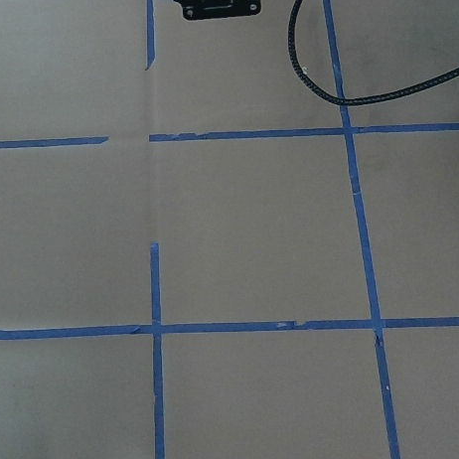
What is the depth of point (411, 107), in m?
0.881
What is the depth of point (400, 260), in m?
0.803
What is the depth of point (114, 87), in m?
0.915
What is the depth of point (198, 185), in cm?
85.7
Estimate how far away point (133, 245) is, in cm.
82.8
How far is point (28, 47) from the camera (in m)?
0.950
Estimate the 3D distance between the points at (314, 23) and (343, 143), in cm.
18.2
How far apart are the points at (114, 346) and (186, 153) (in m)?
0.250
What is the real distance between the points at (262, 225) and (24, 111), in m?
0.338
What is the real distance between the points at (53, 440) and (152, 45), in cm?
50.8
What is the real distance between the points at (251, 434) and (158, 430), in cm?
9.9
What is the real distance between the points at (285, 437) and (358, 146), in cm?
35.5
